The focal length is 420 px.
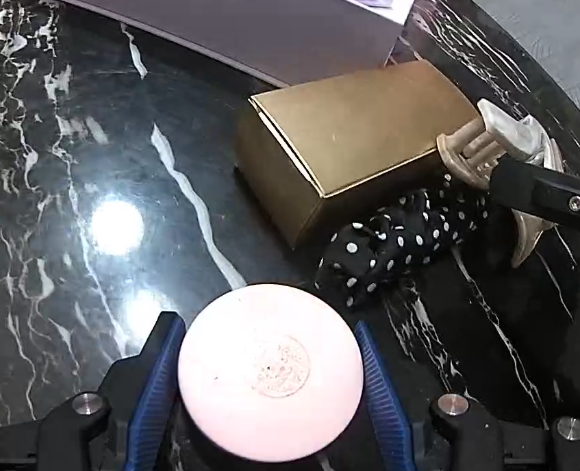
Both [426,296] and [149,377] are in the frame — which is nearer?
[149,377]

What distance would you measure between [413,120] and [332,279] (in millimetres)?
68

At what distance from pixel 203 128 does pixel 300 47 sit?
5.7 cm

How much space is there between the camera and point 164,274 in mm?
135

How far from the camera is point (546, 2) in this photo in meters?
0.650

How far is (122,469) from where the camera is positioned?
64mm

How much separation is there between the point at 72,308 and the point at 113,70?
11.7 cm

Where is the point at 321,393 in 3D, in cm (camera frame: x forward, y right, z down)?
(10.3, 0.8, 4.1)

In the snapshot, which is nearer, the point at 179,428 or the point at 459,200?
the point at 179,428

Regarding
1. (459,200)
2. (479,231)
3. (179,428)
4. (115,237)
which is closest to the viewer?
(179,428)

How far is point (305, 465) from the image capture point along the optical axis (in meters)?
0.116

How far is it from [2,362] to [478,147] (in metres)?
0.174

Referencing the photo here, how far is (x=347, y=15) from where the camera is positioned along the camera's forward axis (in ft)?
0.508

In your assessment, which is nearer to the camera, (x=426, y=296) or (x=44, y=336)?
(x=44, y=336)

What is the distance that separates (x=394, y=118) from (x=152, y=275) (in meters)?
0.103

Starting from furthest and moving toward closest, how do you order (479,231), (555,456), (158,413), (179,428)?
(479,231) > (179,428) > (158,413) > (555,456)

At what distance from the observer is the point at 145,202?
5.76 inches

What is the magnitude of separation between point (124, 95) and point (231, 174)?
64 millimetres

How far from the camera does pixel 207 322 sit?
0.355 ft

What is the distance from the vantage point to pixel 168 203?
0.149 m

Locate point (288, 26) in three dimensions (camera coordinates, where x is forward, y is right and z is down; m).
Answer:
(0.169, 0.000, -0.092)

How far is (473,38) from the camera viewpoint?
0.303m

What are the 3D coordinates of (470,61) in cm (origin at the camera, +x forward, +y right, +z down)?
(27.6, 13.8, -12.8)
